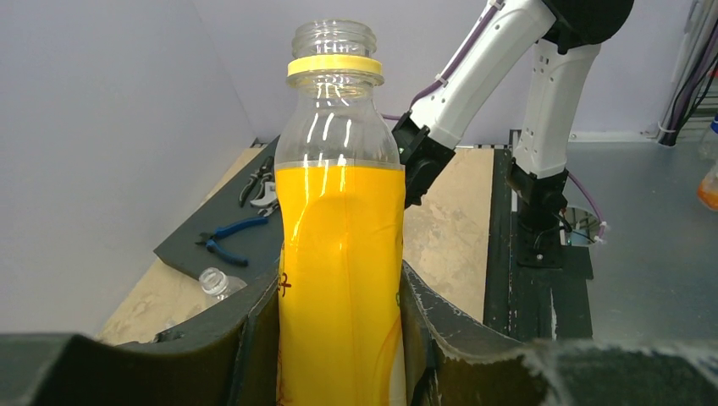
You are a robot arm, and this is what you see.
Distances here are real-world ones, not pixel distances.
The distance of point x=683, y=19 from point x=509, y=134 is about 36.2 cm.
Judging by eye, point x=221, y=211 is 81.5 cm from the camera.
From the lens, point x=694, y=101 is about 69.6 cm away.
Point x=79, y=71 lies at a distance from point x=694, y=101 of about 114.6 cm.
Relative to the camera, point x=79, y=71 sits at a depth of 64.4 cm.
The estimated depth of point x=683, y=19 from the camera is 63.6 cm.
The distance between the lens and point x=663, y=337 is 49.1 cm.
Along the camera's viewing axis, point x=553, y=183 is 55.6 cm out.
